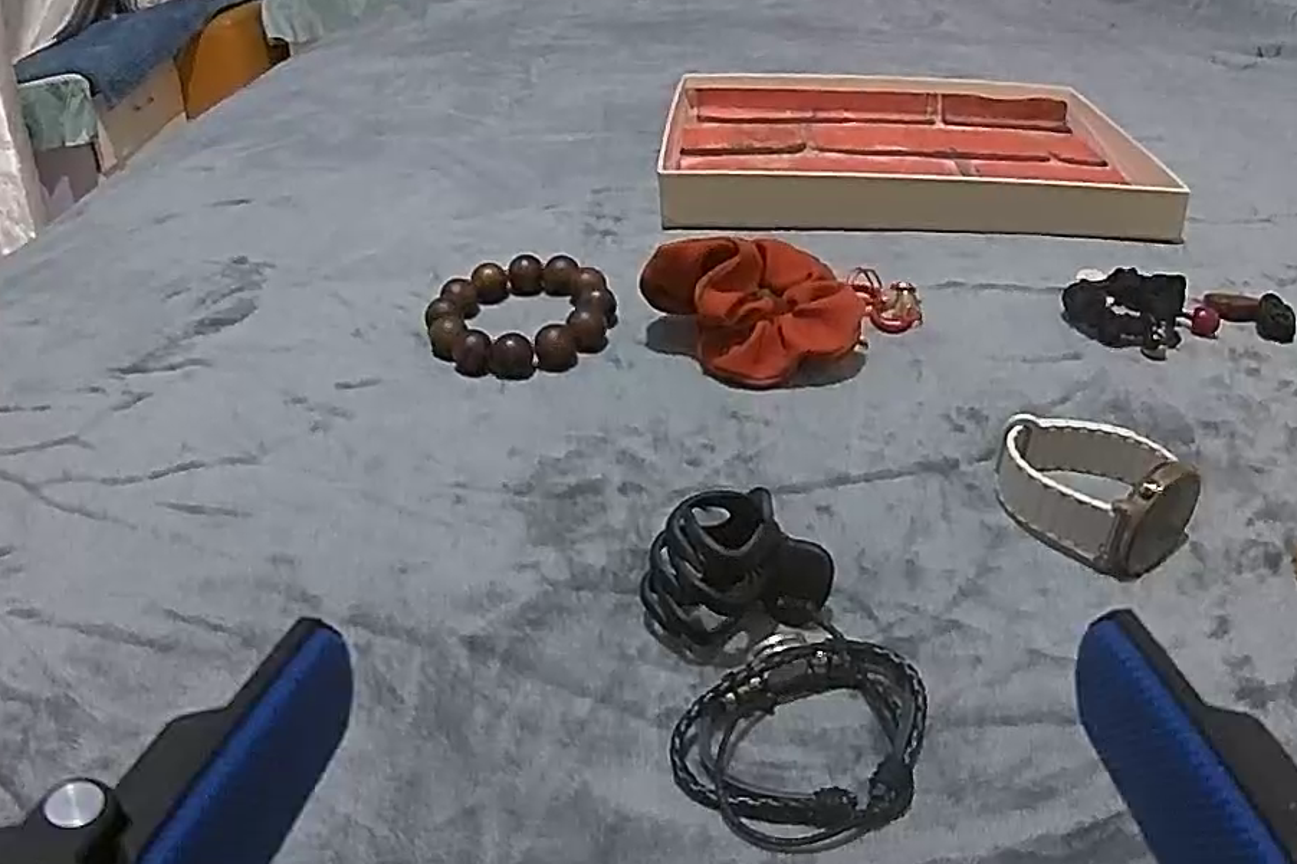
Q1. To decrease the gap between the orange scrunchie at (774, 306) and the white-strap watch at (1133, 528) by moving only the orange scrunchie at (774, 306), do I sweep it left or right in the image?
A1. Right

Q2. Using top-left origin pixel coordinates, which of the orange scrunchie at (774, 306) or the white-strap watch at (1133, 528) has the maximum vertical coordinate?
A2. The white-strap watch

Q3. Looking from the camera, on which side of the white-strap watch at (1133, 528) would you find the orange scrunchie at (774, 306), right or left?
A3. Left

